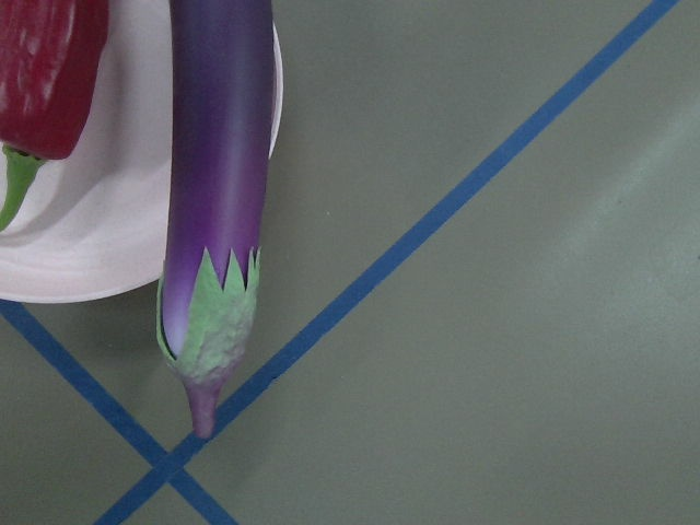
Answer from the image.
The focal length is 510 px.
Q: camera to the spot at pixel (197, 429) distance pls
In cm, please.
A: From where the picture was taken, the spot at pixel (197, 429) is about 21.4 cm away.
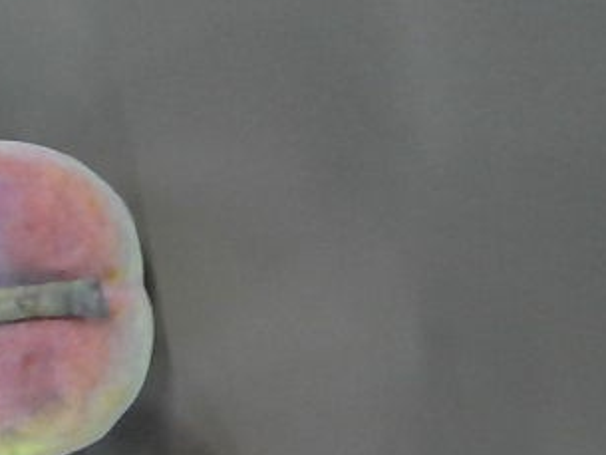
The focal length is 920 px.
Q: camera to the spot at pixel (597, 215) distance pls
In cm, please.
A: From where the picture was taken, the spot at pixel (597, 215) is about 23.2 cm away.
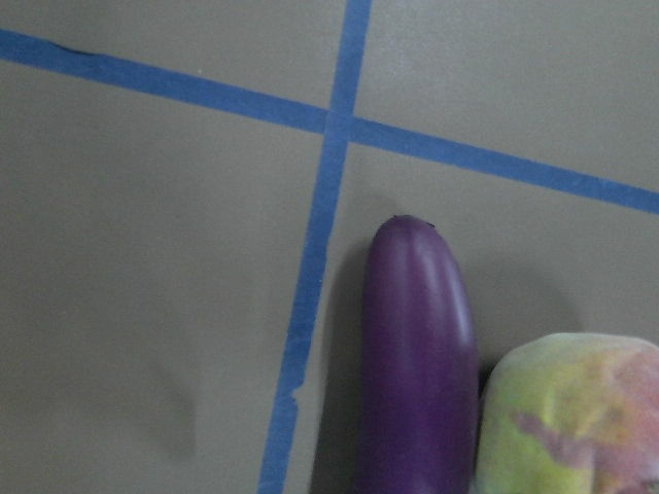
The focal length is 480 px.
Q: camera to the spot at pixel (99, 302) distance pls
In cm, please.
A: From where the picture was taken, the spot at pixel (99, 302) is about 16.5 cm away.
